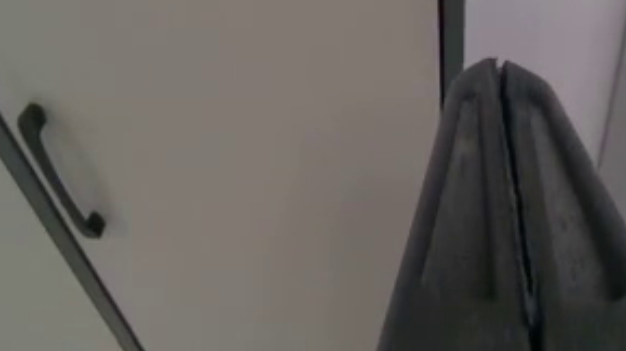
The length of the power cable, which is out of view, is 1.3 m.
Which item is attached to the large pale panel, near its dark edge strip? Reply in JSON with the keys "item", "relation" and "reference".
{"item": "handle", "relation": "on", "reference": "large pale panel"}
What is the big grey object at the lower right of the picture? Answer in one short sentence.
It is the pair of gripper fingers, held close together.
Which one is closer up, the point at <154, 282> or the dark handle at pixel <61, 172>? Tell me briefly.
Closer: the dark handle at pixel <61, 172>
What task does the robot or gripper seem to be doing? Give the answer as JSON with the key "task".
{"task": "opening or closing a door or cabinet"}
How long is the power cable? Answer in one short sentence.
The power cable is 1.3 m long.
